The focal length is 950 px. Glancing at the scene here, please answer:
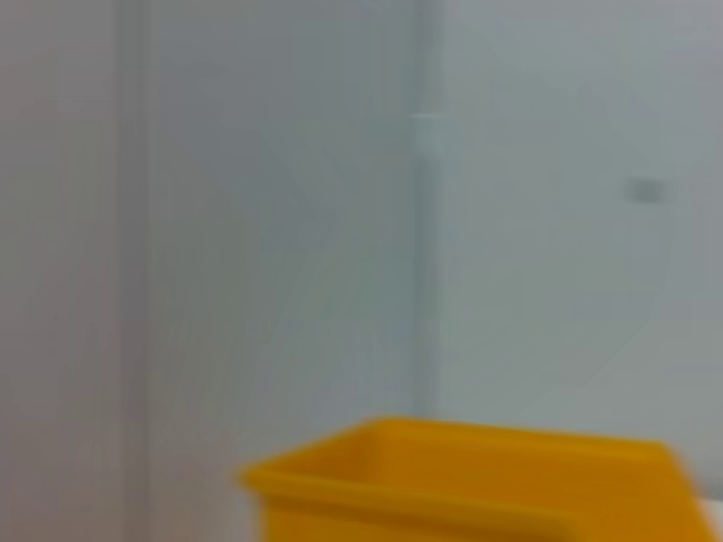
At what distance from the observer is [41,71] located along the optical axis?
501mm

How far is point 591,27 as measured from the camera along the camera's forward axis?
2.732 ft

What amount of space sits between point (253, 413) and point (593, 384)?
0.338 m

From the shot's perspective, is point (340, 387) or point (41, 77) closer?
point (41, 77)

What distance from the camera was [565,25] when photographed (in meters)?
0.841

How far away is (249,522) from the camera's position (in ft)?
2.135

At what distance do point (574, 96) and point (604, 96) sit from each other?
0.99 inches

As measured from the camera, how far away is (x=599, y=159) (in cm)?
83.6

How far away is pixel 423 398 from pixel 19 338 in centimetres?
49.3

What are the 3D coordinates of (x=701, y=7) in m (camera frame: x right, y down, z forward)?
(0.276, -0.215, 0.797)

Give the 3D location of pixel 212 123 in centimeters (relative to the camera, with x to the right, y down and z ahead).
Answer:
(-9.7, -9.7, 62.9)

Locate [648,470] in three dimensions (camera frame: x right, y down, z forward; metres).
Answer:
(0.152, 0.106, 0.510)

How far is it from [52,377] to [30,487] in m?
0.057

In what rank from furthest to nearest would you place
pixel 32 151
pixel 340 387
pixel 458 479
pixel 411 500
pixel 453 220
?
pixel 453 220, pixel 340 387, pixel 458 479, pixel 32 151, pixel 411 500

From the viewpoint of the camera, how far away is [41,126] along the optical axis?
0.500 m

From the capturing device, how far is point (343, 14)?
0.787 meters

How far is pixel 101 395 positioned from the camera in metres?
0.532

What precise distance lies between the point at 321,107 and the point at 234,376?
234mm

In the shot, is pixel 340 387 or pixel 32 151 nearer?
pixel 32 151

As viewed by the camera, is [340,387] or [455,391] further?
[455,391]

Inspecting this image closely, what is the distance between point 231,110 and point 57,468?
0.268 meters

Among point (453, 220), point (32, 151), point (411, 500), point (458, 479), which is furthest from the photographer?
point (453, 220)

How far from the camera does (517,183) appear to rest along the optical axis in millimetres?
866
